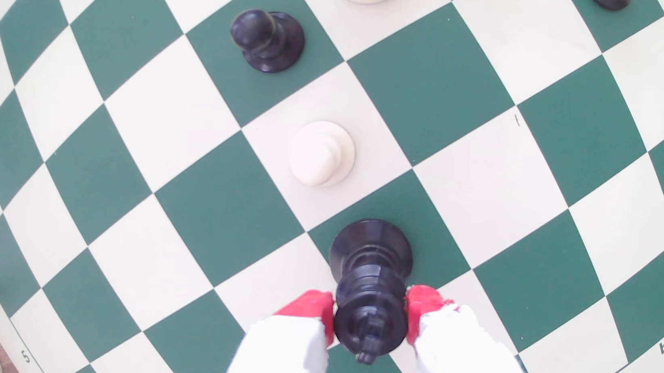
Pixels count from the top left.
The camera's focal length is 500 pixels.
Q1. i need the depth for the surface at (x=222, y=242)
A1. 14.7 cm

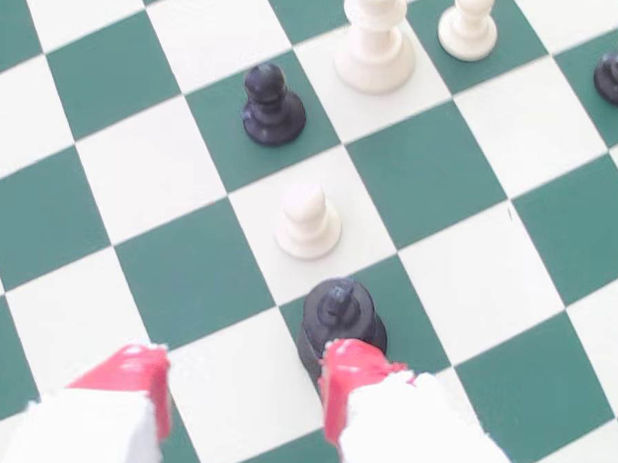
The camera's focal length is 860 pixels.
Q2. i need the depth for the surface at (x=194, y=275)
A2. 23.2 cm

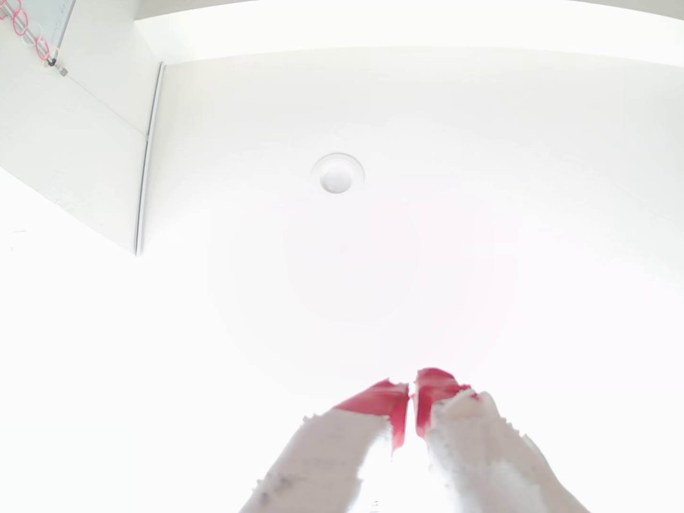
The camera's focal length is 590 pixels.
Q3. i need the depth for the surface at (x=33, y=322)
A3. 78.1 cm

